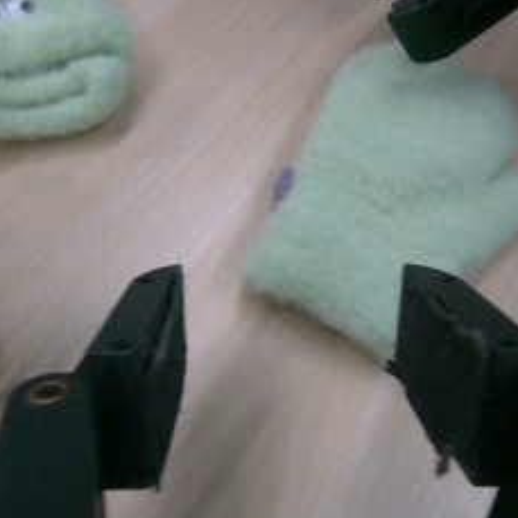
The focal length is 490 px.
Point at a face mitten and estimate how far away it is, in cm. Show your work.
Position in the image: (401, 191)
Edges: (300, 147), (492, 254)
Size in pixels = √((492 - 300)² + (254 - 147)²) = 220 px
True size ≈ 6.8 cm
Depth = focal length × true size / size in pixels = 490 × 6.8 / 220 = 15.1 cm
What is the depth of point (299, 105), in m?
0.191
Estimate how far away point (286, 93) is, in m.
0.193
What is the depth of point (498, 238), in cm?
15.0
